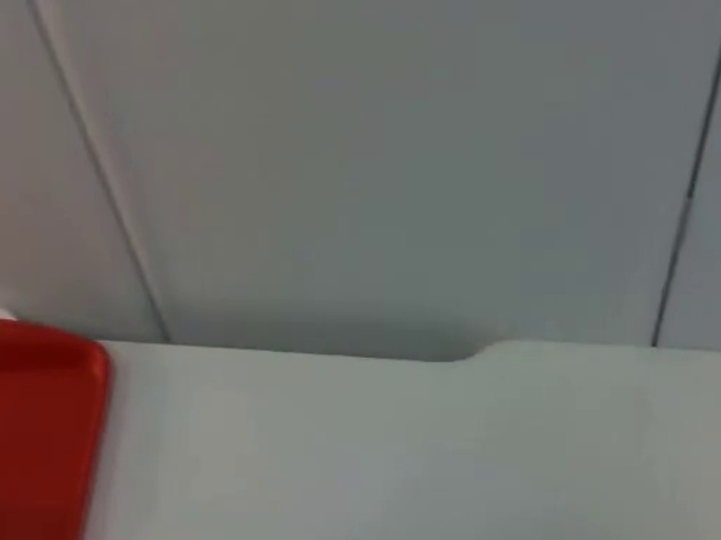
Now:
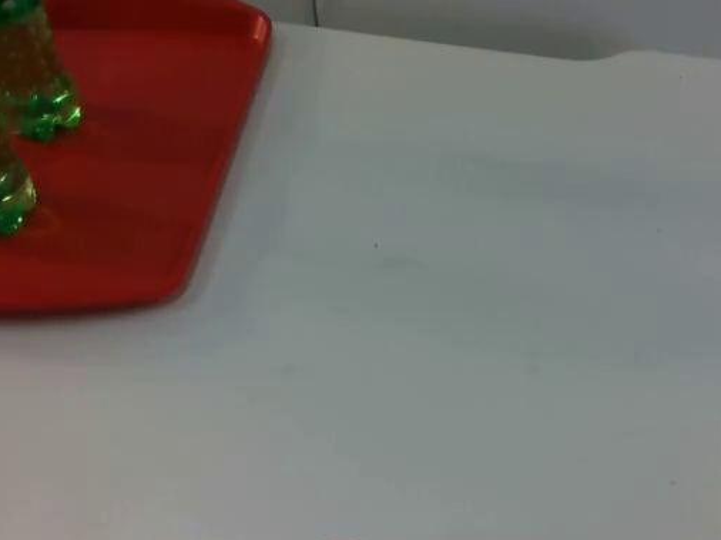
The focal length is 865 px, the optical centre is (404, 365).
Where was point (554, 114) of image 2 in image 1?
[431, 445]
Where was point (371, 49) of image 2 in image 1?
[226, 367]
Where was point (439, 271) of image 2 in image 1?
out of view
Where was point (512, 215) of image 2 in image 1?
out of view
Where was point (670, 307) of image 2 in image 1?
out of view
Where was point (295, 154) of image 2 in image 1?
out of view
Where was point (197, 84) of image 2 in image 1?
[31, 450]
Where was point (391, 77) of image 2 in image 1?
[250, 409]
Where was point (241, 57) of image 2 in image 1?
[81, 401]
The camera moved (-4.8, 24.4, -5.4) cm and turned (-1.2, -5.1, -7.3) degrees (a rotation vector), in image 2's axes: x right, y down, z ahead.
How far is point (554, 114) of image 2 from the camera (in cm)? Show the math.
In image 1: (431, 445)
Lens distortion: small
Without the rotation = (431, 445) rotated by (1.2, 5.1, 7.3) degrees = (499, 435)
Shift in y = 435 − 114 = 321 px
Pixels from centre = 435 − 365 = 70 px
Depth = (focal length × move down − pixels from centre × move ahead) / shift = (865 × 24.4 − 70 × (-5.4)) / 321 = (21106 − (-378)) / 321 = 21484 / 321 = 66.9 cm
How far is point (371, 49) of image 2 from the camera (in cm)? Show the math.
In image 1: (226, 367)
Lens distortion: small
Without the rotation = (226, 367) rotated by (1.2, 5.1, 7.3) degrees = (307, 332)
Shift in y = 332 − 49 = 283 px
Pixels from centre = 332 − 365 = -33 px
Depth = (focal length × move down − pixels from centre × move ahead) / shift = (865 × 24.4 − (-33) × (-5.4)) / 283 = (21106 − 178.2) / 283 = 20927.8 / 283 = 73.9 cm
